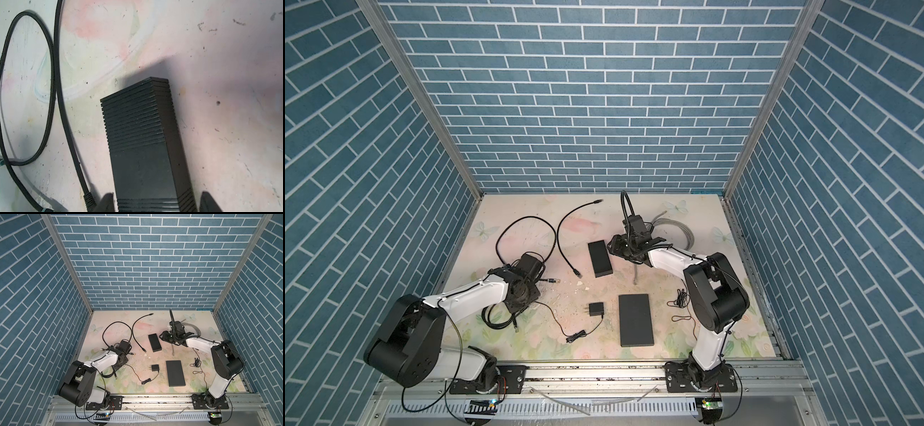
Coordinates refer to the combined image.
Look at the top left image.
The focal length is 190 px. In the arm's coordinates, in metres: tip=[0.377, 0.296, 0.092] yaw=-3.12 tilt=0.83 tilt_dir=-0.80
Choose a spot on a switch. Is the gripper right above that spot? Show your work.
Switch: at (142, 151)
Spot straight below the gripper: (206, 168)
Offset right in the picture ≈ -0.044 m
Offset up in the picture ≈ 0.013 m
Picture right, in the arm's axes = (cos(yaw), sin(yaw)) = (cos(-3.12), sin(-3.12)) = (-1.000, -0.022)
Picture up, in the arm's axes = (-sin(yaw), cos(yaw)) = (0.022, -1.000)
Move = offset right * picture right + offset up * picture up = -0.044 * (-1.000, -0.022) + 0.013 * (0.022, -1.000) = (0.044, -0.012) m
Target = tip + move = (0.377, 0.296) + (0.044, -0.012) = (0.421, 0.284) m
Distance to move = sqrt(0.044^2 + (-0.012)^2) = 0.046 m
Lined up (within 0.02 m)? 0.046 >= 0.02, so no
